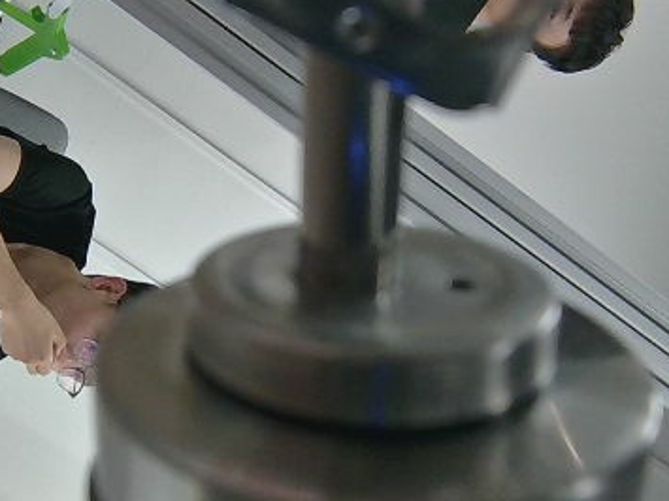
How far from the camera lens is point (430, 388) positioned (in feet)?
0.477

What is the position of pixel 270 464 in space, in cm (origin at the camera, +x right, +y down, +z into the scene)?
(-1.0, 3.4, 13.8)

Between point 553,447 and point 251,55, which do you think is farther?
point 251,55

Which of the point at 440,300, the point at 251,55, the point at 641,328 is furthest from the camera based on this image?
the point at 641,328

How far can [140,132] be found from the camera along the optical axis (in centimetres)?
244.1

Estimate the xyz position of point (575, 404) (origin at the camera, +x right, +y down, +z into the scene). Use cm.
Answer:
(4.7, 3.0, 17.5)

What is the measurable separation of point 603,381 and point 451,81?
0.086 m

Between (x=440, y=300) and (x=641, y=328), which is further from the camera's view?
(x=641, y=328)

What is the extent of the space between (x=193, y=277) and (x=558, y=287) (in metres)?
0.500

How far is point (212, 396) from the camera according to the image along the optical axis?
150 mm

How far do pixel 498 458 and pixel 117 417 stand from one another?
66 mm

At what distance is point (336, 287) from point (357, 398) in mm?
24

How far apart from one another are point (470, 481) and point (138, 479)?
5.5cm

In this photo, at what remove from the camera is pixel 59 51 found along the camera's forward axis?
3.696 ft

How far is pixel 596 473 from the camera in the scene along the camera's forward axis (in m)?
0.157

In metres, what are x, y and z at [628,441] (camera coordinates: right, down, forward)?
(0.057, 0.037, 0.175)

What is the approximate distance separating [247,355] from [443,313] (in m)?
0.038

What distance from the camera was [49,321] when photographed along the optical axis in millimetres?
1299

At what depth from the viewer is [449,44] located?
0.481 feet

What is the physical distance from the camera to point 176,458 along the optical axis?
0.459 ft

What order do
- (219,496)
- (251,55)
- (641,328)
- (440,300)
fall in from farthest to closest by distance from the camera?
1. (641,328)
2. (251,55)
3. (440,300)
4. (219,496)

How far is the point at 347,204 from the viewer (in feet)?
0.506

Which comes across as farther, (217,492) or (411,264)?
(411,264)
